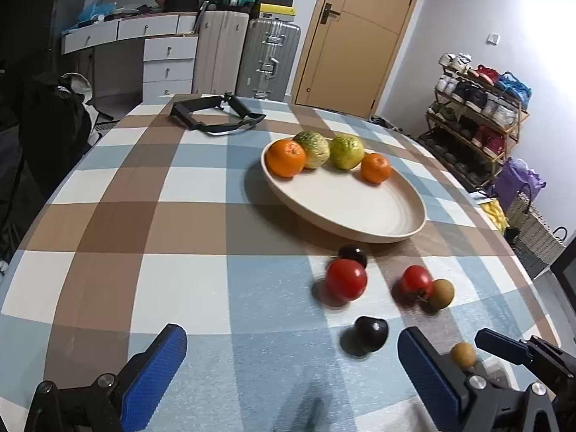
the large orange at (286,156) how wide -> 0.042 m
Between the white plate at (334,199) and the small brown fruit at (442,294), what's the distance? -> 0.149 m
